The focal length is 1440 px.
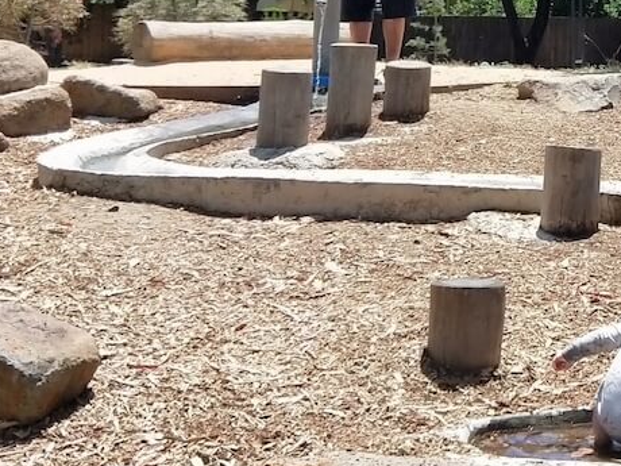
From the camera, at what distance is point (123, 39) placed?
23.7m

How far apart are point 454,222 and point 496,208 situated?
0.21m

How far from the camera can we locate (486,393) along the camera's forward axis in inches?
187

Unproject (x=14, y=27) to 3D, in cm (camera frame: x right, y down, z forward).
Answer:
(-512, -354, 2487)

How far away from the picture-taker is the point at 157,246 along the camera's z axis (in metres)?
6.21

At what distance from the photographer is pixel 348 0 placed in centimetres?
955

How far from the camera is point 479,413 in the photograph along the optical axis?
4575mm

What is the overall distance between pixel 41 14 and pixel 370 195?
18971mm

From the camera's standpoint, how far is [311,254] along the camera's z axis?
609cm

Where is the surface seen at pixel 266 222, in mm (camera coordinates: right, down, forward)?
(-202, -50, 6641)

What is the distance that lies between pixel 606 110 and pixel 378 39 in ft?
50.8

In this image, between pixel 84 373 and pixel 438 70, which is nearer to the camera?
pixel 84 373

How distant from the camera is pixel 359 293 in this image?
5.60 m

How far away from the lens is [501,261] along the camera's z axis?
19.5ft

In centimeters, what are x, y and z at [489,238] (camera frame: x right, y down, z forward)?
(78, 2, 627)

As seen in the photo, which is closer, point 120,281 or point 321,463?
point 321,463

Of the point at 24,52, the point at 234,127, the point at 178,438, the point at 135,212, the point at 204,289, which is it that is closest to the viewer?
the point at 178,438

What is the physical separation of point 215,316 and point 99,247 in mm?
1001

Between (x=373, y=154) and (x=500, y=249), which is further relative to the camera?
(x=373, y=154)

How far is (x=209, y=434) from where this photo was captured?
14.5 feet

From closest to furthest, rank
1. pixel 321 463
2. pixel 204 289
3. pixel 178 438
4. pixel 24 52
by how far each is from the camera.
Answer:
pixel 321 463
pixel 178 438
pixel 204 289
pixel 24 52

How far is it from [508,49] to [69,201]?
2231 centimetres

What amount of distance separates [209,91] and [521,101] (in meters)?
2.26
